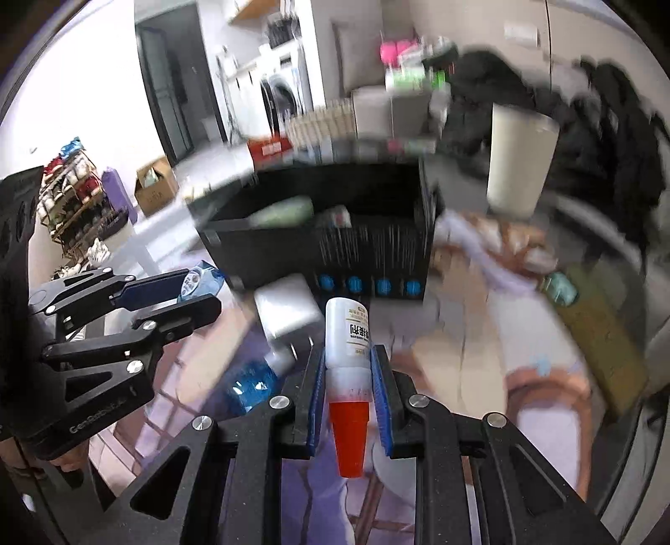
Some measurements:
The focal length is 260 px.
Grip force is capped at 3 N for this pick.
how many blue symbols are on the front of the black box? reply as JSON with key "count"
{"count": 4}
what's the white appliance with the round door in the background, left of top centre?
washing machine
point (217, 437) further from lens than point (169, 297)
no
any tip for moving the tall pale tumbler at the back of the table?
keep it upright, grip gently around the sides
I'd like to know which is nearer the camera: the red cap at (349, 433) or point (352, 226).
the red cap at (349, 433)
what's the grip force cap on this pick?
3 N
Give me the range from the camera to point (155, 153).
about 162.7 cm
